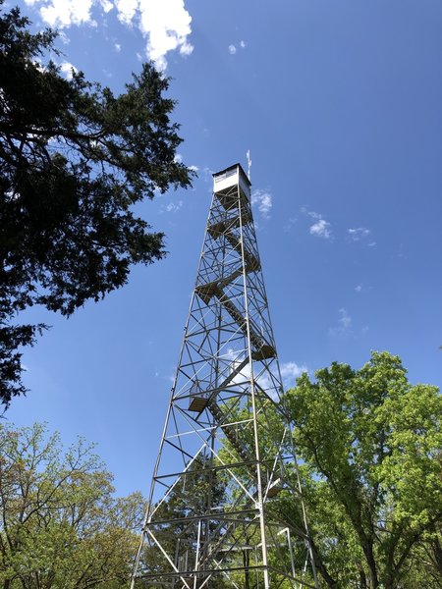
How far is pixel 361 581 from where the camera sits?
16016mm

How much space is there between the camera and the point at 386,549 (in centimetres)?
1511

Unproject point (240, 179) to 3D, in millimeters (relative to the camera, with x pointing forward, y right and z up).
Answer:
(19703, 865, 5211)

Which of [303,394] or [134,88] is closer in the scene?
[134,88]

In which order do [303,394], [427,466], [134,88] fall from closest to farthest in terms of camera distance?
[134,88]
[427,466]
[303,394]

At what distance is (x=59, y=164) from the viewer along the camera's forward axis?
10828 mm

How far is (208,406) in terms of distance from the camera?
557 inches

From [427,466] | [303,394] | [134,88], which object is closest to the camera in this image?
[134,88]

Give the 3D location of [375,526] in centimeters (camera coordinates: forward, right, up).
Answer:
(1567, 556, -834)

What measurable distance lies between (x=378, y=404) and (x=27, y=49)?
16.0 m

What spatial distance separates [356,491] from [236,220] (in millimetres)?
11399

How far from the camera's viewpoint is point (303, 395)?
1756cm

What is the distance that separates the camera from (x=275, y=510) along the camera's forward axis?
53.2 ft

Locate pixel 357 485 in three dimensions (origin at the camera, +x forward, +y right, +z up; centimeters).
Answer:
(1563, 487, -684)

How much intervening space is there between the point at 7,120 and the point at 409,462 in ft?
47.2

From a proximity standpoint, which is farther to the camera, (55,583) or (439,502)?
(55,583)

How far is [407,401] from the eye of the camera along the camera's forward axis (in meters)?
15.3

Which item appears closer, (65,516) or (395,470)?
(395,470)

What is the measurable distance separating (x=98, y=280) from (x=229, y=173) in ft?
37.5

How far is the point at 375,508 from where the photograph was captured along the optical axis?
15508 mm

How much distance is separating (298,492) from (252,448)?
4900mm

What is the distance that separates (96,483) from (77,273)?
50.0 ft

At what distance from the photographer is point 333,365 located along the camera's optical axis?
18.7 meters
